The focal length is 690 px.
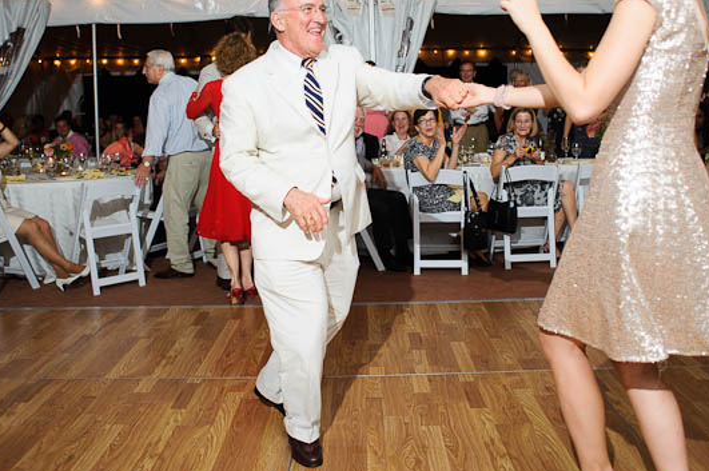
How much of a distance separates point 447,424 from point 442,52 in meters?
10.6

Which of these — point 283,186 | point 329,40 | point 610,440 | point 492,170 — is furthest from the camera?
point 329,40

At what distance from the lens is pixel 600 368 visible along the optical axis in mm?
3353

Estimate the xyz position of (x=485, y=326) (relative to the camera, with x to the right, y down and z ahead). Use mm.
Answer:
(760, 524, 4059)

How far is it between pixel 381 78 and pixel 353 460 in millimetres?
1373

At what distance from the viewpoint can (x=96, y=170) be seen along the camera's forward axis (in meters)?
5.58

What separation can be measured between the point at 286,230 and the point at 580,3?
648 cm

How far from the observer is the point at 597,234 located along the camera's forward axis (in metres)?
1.68

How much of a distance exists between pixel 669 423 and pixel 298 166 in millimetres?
1330

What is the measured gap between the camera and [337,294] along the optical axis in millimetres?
2548

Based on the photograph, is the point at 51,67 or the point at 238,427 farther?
the point at 51,67

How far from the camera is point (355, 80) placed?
95.8 inches

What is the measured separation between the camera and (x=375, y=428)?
9.07 ft

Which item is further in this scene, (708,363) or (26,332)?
(26,332)

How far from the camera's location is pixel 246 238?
443cm

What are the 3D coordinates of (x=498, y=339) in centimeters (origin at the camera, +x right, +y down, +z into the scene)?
(79, 56, 381)

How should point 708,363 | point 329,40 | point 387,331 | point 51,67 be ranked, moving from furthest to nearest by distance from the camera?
point 51,67 → point 329,40 → point 387,331 → point 708,363

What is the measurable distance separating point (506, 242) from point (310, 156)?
3537 mm

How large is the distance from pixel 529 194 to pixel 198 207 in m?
2.87

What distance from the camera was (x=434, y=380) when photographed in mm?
3244

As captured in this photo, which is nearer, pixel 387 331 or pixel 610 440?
pixel 610 440

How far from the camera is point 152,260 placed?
6.27 metres

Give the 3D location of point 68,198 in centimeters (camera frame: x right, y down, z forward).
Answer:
(-221, -29, 529)
